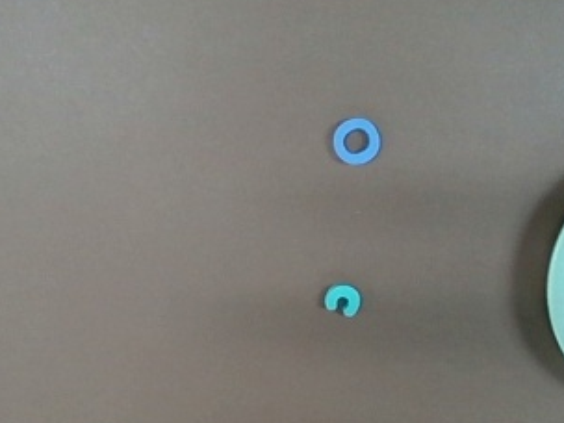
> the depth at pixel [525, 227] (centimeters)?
54.4 centimeters.
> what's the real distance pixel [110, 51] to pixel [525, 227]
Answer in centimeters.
32.5 centimeters.
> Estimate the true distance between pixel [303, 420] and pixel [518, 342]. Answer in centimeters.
17.2 centimeters.
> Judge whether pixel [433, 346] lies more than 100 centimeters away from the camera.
No.
